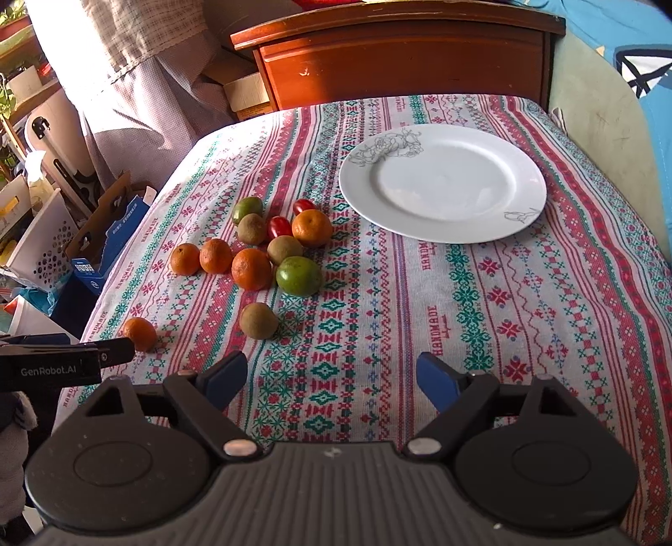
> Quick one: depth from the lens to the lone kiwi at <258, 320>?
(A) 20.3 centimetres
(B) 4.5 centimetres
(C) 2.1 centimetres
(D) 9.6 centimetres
(A) 20.3 centimetres
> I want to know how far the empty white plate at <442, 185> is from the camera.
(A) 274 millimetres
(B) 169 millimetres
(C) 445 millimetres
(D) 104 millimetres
(A) 274 millimetres
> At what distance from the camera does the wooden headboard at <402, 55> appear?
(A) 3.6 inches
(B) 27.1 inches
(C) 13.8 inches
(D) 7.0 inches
(C) 13.8 inches
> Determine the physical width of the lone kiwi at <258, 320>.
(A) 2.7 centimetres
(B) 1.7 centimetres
(A) 2.7 centimetres
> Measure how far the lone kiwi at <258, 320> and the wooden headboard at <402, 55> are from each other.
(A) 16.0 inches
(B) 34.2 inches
(A) 16.0 inches
